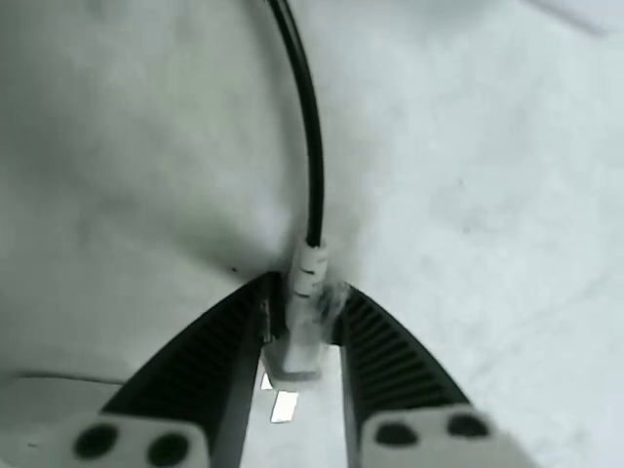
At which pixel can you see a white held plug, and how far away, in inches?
column 296, row 335, 5 inches
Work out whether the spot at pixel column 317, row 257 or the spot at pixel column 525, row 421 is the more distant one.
Looks like the spot at pixel column 525, row 421.
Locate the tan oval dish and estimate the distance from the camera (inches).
I don't see a tan oval dish.
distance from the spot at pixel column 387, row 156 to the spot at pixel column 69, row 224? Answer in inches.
Roughly 3 inches.
